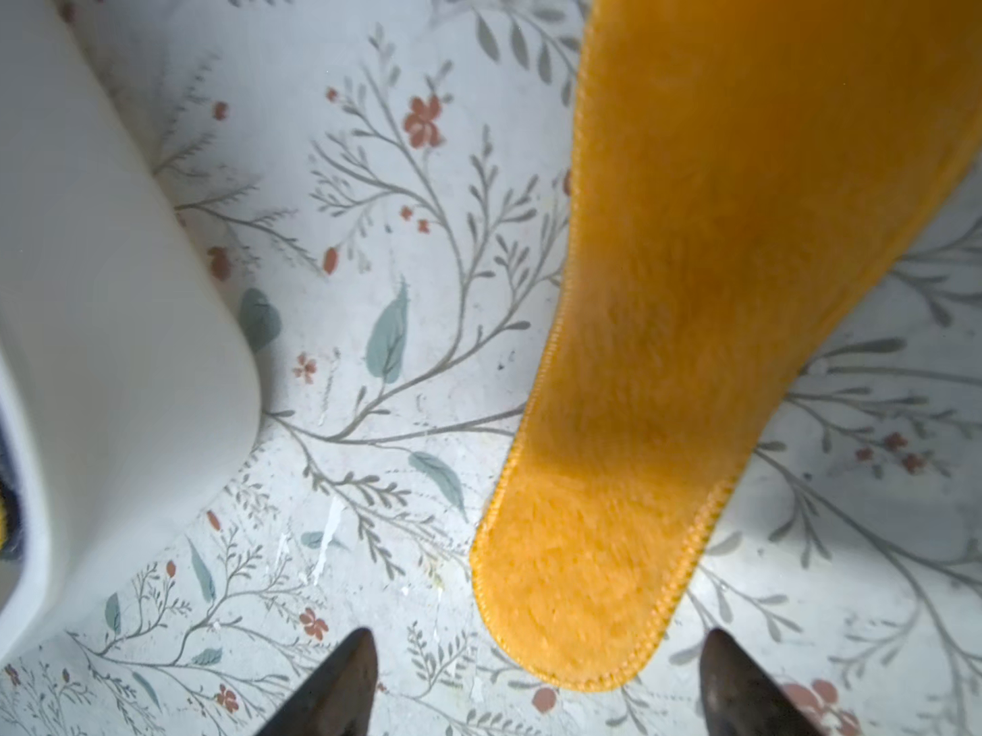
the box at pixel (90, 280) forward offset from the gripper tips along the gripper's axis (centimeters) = 5.2
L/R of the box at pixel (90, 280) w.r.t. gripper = left
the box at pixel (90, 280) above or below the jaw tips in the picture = above
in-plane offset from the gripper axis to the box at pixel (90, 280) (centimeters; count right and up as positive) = (-11.6, 6.1)
